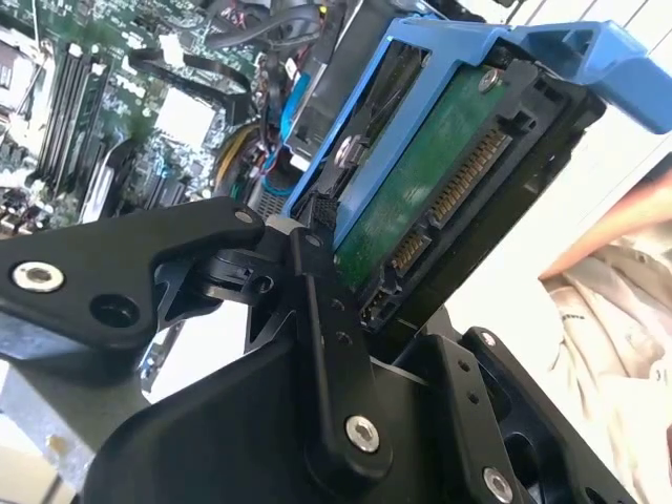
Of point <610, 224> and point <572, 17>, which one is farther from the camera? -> point <610, 224>
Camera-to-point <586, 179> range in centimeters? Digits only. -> 45.6
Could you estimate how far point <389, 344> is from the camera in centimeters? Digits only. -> 11.1
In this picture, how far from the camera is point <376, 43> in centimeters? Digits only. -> 24.5
